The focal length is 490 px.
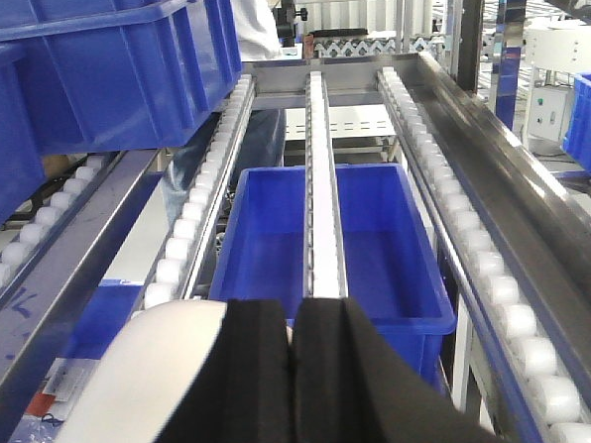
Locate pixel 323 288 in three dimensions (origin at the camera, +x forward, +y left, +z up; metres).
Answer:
(0.426, -0.024, -0.058)

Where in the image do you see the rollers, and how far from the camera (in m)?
(314, 176), 0.611 m

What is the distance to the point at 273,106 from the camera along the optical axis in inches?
40.79

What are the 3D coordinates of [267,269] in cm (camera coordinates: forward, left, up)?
(102.3, 5.8, -9.9)

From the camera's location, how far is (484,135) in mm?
654

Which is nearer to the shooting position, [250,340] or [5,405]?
[250,340]

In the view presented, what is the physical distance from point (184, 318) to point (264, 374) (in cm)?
16.5

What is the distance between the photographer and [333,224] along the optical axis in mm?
514

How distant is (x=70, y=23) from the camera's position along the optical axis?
0.55 metres

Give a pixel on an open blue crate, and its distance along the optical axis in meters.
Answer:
[369,247], 1.065 meters

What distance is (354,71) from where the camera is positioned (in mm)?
1029

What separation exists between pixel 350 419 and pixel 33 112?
25.80 inches

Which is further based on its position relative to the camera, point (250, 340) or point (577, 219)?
point (577, 219)

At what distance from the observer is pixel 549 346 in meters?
0.36

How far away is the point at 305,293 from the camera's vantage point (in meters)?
0.42

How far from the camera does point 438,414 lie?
0.07 m

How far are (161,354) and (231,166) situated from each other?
0.50 m

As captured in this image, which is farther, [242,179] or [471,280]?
[242,179]

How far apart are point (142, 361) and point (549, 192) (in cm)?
43.4

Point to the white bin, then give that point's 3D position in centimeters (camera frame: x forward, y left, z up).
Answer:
(142,376), at (21.8, 6.7, -6.7)
